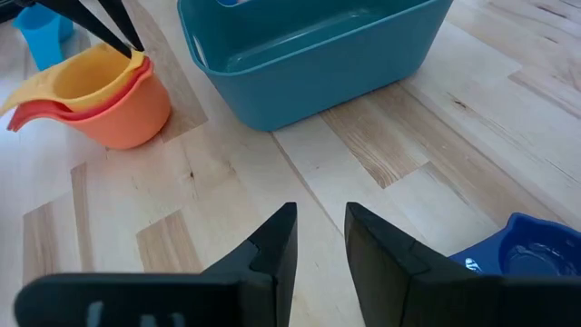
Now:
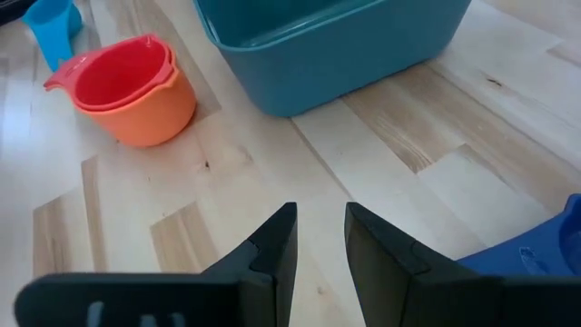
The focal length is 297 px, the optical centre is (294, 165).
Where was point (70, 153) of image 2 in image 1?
[60, 159]
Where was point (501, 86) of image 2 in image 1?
[466, 108]
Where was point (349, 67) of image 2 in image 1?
[326, 88]
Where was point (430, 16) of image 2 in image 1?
[400, 44]
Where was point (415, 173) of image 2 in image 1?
[383, 188]
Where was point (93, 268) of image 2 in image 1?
[81, 272]
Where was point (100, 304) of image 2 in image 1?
on the gripper
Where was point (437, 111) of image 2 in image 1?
[406, 130]
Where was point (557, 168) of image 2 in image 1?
[508, 187]
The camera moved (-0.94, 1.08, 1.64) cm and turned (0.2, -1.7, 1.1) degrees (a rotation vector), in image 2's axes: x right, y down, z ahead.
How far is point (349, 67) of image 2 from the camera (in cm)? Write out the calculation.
In image 1: (326, 88)
Lens distortion: small
Without the rotation = (326, 88) rotated by (-0.2, 1.7, -1.1) degrees = (333, 88)
Shift in y = 88 - 67 = 21 px
Pixels from centre = 88 - 165 = -77 px
Depth = (focal length × move down - pixels from centre × move ahead) / shift = (297 × 1.08 - (-77) × 1.64) / 21 = (320.76 - (-126.28)) / 21 = 447.04 / 21 = 21.3 cm
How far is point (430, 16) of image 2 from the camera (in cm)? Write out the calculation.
In image 1: (400, 44)
Lens distortion: small
Without the rotation = (400, 44) rotated by (-0.2, 1.7, -1.1) degrees = (408, 42)
Shift in y = 42 - 16 = 26 px
Pixels from centre = 42 - 165 = -123 px
Depth = (focal length × move down - pixels from centre × move ahead) / shift = (297 × 1.08 - (-123) × 1.64) / 26 = (320.76 - (-201.72)) / 26 = 522.48 / 26 = 20.1 cm
